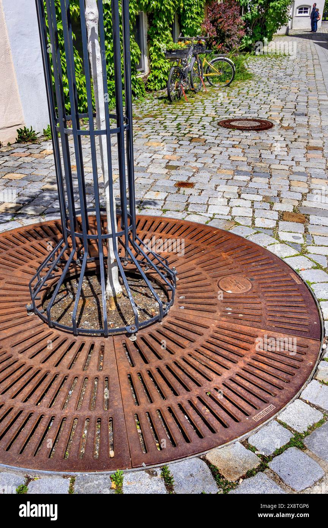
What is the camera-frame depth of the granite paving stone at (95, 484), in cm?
188.1
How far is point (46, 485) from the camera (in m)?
1.879
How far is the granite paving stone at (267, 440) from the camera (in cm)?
211.9
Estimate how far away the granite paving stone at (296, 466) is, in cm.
196.2
